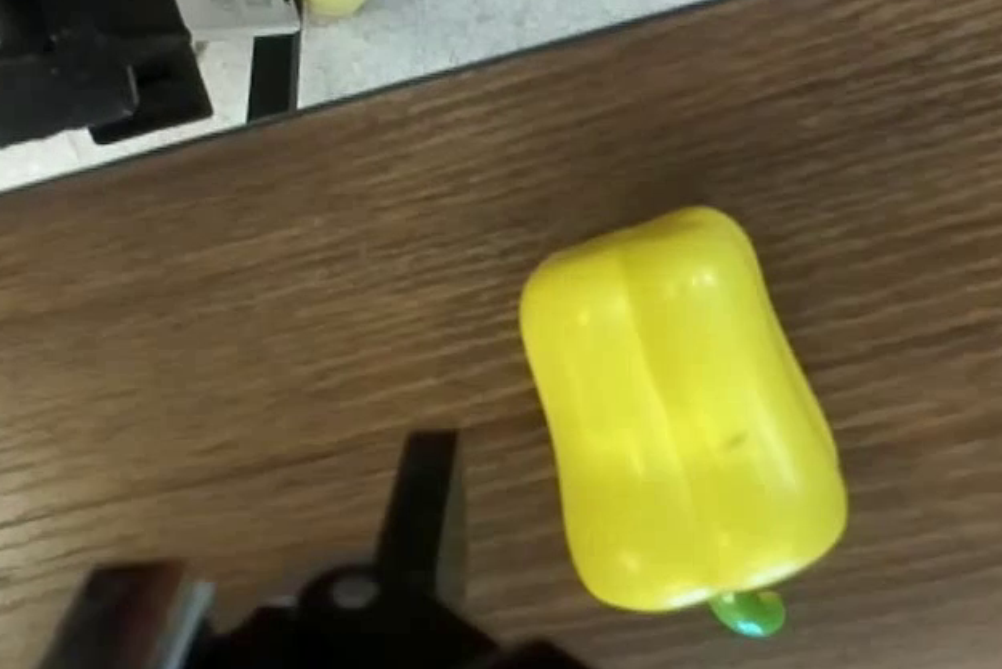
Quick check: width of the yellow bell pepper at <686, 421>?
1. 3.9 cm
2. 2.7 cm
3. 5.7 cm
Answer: 1
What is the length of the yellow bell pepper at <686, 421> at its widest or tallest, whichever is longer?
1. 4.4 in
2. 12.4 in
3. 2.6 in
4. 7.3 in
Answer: 3
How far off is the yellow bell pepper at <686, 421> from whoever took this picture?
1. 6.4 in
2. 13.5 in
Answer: 1
